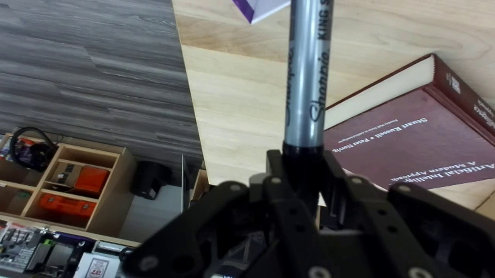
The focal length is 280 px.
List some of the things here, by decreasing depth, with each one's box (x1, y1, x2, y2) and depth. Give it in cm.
- black headphones: [9, 127, 58, 172]; 365.2 cm
- wooden cubby shelf: [0, 138, 136, 237]; 352.8 cm
- orange box: [74, 166, 109, 194]; 343.4 cm
- orange box: [38, 193, 96, 217]; 338.4 cm
- dark red book: [324, 54, 495, 189]; 33.6 cm

